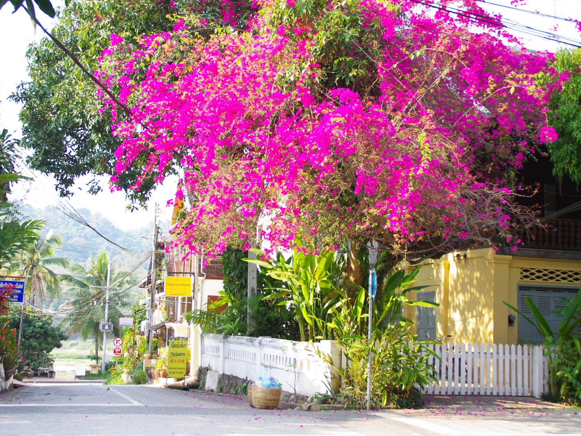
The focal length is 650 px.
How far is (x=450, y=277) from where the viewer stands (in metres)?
19.0

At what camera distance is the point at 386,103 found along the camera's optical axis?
39.4ft

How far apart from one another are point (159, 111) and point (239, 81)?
7.47 ft

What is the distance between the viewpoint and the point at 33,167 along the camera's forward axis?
739 inches

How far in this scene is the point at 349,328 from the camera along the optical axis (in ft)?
39.2

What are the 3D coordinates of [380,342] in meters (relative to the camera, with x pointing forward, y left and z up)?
(11.35, -1.56, -2.16)

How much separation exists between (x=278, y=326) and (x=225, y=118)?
6.62 meters

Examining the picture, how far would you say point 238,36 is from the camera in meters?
13.4

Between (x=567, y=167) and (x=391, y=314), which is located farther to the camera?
(x=567, y=167)

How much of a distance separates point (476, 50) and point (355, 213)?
3.84 m

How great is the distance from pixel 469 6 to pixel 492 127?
117 inches

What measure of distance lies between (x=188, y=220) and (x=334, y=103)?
146 inches

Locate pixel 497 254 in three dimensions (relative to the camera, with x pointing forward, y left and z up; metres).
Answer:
(16.87, -5.33, -0.93)

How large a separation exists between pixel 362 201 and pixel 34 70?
1214 cm

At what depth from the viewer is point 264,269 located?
1651cm

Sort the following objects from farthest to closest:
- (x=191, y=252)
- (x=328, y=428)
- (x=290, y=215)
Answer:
(x=191, y=252), (x=290, y=215), (x=328, y=428)

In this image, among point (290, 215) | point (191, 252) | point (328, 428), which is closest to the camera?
point (328, 428)

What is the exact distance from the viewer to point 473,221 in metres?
11.6

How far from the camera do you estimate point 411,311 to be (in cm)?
2139

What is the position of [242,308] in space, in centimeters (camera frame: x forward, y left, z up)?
(1707, 126, -239)

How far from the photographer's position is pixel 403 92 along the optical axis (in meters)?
11.8

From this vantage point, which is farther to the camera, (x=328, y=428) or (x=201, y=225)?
(x=201, y=225)
